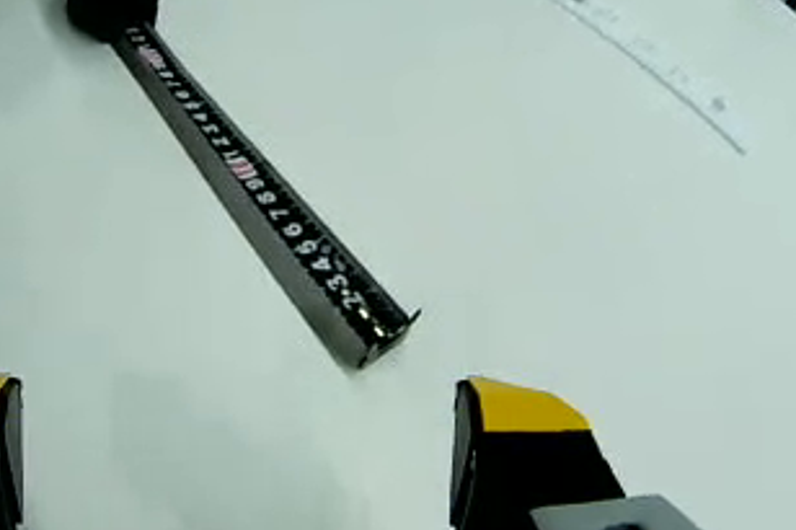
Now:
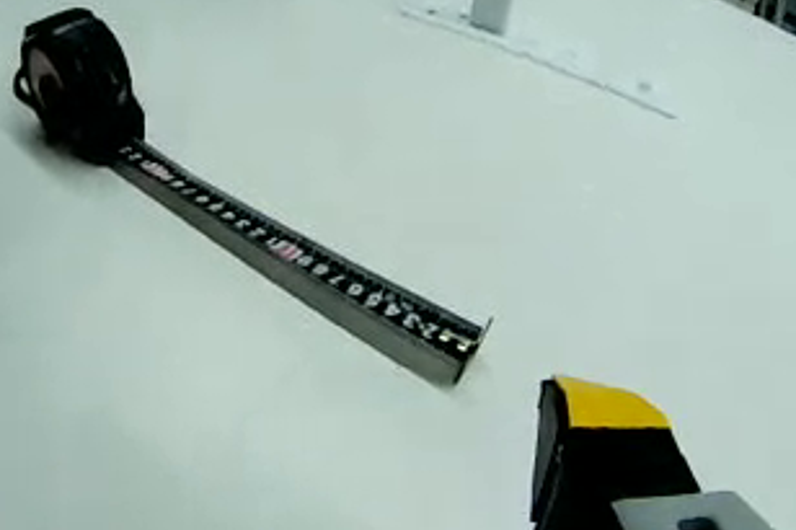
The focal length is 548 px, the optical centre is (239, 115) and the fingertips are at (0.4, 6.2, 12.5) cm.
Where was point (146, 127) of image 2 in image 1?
[157, 13]
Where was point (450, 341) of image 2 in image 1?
[369, 320]
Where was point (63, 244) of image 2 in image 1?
[47, 112]
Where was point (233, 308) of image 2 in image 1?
[170, 215]
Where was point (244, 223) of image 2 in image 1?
[212, 129]
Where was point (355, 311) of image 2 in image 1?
[284, 255]
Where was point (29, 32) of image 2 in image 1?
out of view
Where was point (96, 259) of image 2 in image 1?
[71, 135]
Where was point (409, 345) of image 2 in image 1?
[327, 310]
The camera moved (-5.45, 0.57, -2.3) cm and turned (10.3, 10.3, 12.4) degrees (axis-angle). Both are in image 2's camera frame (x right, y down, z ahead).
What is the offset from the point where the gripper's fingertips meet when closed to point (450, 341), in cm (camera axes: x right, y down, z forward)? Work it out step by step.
Same point in image 1: (369, 320)
Lens distortion: too large to triangulate
Depth by eye ≈ 20.1 cm
Right of the camera ≈ 8.8 cm
Down from the camera ≈ 9.3 cm
From the fingertips = (right, down, depth) - fingertips = (8.8, 9.3, 20.1) - (0.4, 6.2, 12.5) = (8.4, 3.1, 7.6) cm
Between the fingers? no
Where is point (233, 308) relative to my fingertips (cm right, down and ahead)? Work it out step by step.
Same point in image 1: (170, 215)
Lens distortion: small
Without the rotation = (170, 215) rotated by (-10.3, -10.3, -12.4) degrees = (97, 352)
Shift in x = 97 - 233 = -136 px
Pixels from centre = 97 - 239 = -142 px
Depth = (focal length * move right - pixels from centre * move ahead) / shift = (548 * (-5.45) - (-142) * (-2.3)) / (-136) = (-2986.6 - 326.6) / (-136) = -3313.2 / (-136) = 24.4 cm
Right of the camera ≈ -0.2 cm
Down from the camera ≈ 9.0 cm
From the fingertips = (right, down, depth) - fingertips = (-0.2, 9.0, 24.4) - (0.4, 6.2, 12.5) = (-0.6, 2.8, 11.9) cm
Between the fingers? no
